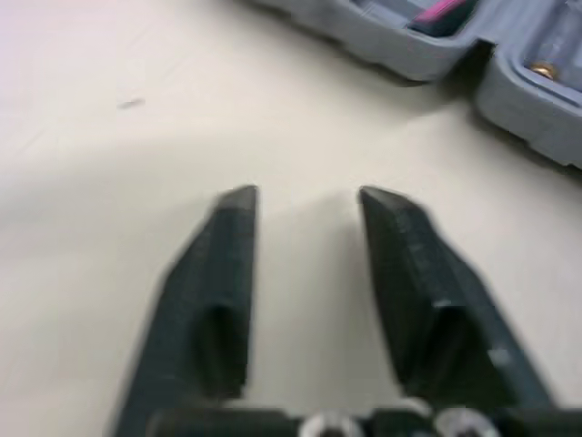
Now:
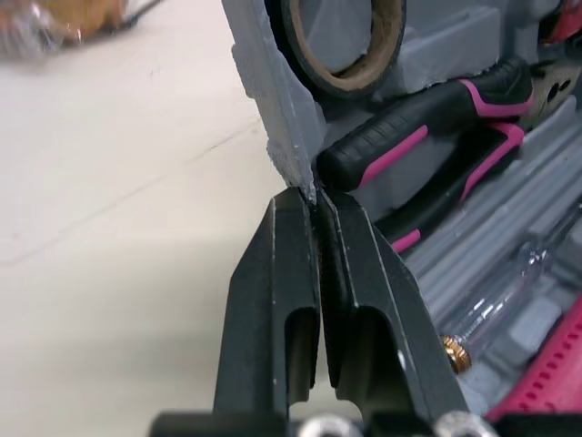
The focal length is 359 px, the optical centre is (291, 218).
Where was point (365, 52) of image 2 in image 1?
out of view
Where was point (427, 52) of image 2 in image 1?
out of view
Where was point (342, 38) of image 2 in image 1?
out of view
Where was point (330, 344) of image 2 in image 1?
on the gripper
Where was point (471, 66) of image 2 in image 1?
out of view
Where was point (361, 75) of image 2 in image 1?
out of view
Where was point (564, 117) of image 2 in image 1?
out of view
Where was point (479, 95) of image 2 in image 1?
out of view
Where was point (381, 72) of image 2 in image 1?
out of view
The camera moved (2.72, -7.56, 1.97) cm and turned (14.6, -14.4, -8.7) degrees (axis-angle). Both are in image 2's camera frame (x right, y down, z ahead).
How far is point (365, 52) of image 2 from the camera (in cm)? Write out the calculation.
In image 1: out of view, so can't triangulate
Estimated depth ≈ 10.3 cm
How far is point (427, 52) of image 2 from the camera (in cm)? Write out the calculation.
In image 1: out of view, so can't triangulate
Estimated depth ≈ 11.6 cm
